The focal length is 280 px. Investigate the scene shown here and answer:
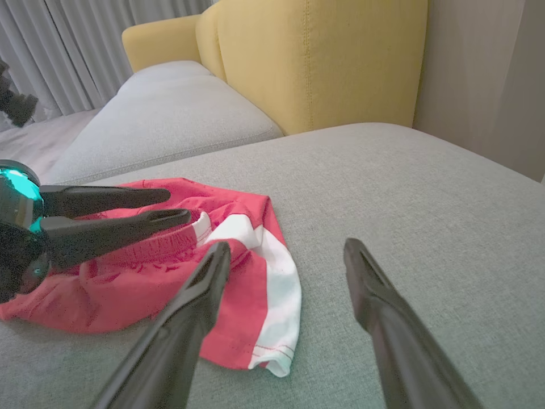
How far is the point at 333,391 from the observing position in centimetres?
15.2

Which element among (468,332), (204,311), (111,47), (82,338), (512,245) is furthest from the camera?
(111,47)

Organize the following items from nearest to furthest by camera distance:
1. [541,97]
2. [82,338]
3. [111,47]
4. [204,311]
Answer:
[204,311] → [82,338] → [541,97] → [111,47]

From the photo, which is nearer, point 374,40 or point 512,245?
point 512,245

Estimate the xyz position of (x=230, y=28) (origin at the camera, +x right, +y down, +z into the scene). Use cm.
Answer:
(-16.1, -68.2, 114.2)

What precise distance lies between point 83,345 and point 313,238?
192mm

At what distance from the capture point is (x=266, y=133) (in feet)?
2.282

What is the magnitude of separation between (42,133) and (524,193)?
3.340m

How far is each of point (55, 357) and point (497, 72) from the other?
2.442 feet

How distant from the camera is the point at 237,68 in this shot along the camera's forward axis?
118.0 centimetres

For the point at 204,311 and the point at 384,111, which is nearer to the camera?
the point at 204,311

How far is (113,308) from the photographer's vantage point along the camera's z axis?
0.187 m

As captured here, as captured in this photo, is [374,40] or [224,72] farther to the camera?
[224,72]

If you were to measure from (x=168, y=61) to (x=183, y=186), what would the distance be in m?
2.702

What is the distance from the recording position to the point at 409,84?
654 mm

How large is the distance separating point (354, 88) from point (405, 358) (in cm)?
64.3

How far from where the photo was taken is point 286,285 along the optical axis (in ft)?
0.655

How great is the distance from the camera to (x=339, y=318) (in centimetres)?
18.7

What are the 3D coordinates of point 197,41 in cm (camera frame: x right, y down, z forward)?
(-60.6, -132.3, 239.6)

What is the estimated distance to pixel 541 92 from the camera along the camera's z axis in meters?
0.539

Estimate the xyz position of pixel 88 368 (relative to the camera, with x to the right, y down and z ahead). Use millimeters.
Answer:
(-122, 108, 178)

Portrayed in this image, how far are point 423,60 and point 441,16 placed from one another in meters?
0.089

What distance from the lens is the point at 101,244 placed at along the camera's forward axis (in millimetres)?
181
